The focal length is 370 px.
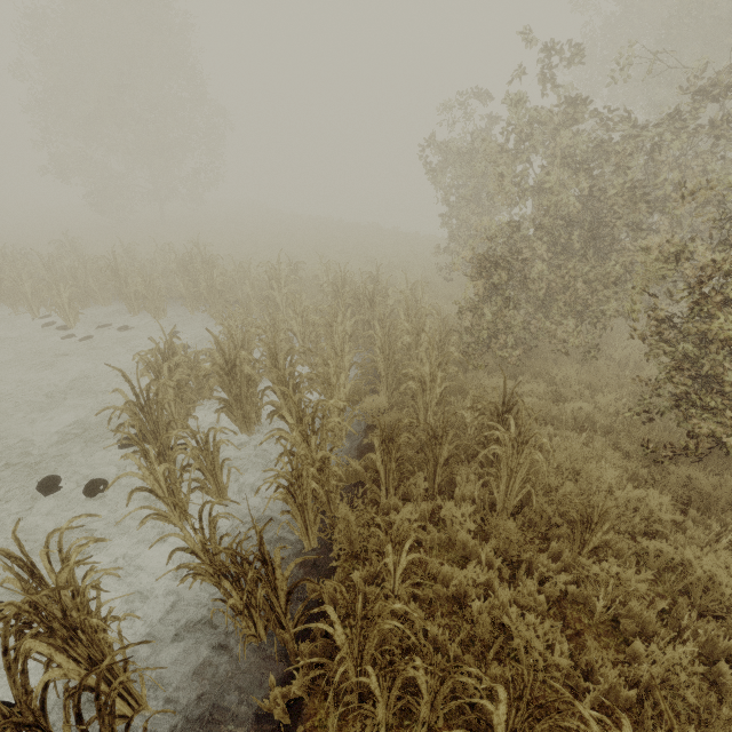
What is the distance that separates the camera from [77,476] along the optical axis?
20.0ft

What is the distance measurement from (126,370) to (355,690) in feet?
29.0

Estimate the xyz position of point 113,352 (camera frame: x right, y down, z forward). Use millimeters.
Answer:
(-6853, -357, 9945)

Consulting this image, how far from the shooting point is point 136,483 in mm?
5922

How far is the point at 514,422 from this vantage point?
14.8ft

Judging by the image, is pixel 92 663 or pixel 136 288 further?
pixel 136 288

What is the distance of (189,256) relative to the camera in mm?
12523

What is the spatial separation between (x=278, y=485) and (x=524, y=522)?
3.22m

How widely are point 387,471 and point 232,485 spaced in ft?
8.59

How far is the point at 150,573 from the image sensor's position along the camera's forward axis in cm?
457

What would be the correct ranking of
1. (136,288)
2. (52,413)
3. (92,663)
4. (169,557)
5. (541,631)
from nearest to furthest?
(92,663)
(541,631)
(169,557)
(52,413)
(136,288)

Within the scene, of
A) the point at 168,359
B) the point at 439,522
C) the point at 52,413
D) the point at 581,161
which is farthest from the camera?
the point at 52,413

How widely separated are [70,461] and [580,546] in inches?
311

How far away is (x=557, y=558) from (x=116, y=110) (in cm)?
2932

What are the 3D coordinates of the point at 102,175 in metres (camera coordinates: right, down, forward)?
(-17.85, -12.89, 24.78)

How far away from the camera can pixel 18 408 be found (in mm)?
7793

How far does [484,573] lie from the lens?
4.00 m

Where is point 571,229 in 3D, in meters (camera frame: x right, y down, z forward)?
(4.26, -2.83, 7.59)

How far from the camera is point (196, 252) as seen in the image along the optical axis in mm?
14062

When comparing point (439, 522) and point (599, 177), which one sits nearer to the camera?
point (439, 522)

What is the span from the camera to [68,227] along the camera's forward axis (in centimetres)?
2598

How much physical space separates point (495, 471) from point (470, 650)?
2071mm
